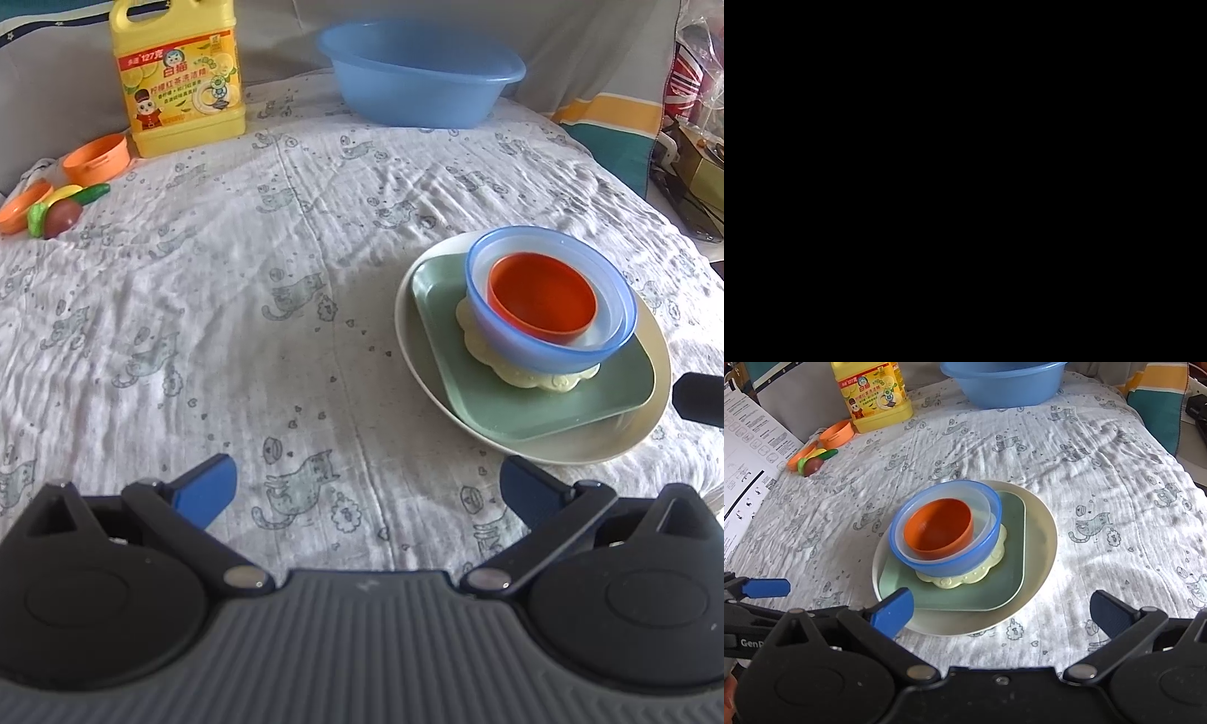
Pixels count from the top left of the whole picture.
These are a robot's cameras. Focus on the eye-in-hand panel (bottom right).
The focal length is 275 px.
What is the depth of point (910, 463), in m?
0.421
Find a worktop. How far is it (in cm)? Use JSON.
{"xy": [1102, 474], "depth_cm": 32.3}
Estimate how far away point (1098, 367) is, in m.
0.563
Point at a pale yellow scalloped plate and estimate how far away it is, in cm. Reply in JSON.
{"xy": [970, 577], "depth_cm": 23.4}
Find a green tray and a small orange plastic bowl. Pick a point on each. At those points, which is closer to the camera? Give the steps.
Green tray: at (1009, 577), depth ≈ 22.6 cm
Small orange plastic bowl: at (938, 535), depth ≈ 25.0 cm
Comparison: 22.6 < 25.0
Closer: green tray
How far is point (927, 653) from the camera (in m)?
0.199
